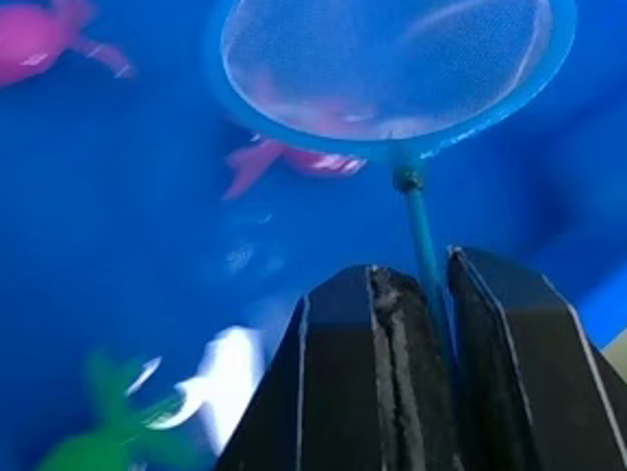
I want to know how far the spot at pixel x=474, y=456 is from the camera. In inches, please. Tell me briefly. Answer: The distance from the camera to the spot at pixel x=474, y=456 is 2.7 inches.
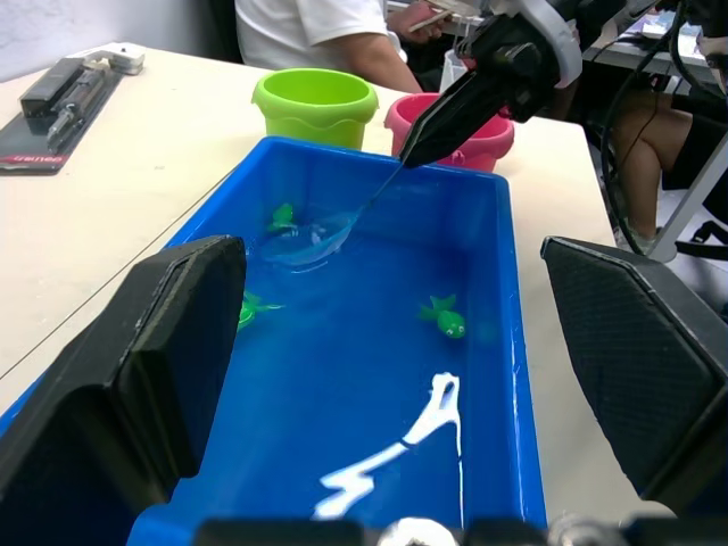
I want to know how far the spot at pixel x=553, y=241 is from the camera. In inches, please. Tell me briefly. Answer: The distance from the camera to the spot at pixel x=553, y=241 is 3.8 inches.
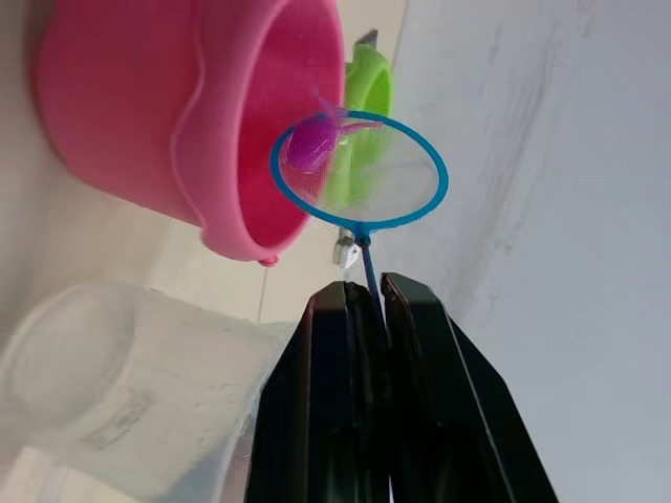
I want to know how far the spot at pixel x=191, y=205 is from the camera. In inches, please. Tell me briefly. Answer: The distance from the camera to the spot at pixel x=191, y=205 is 5.3 inches.
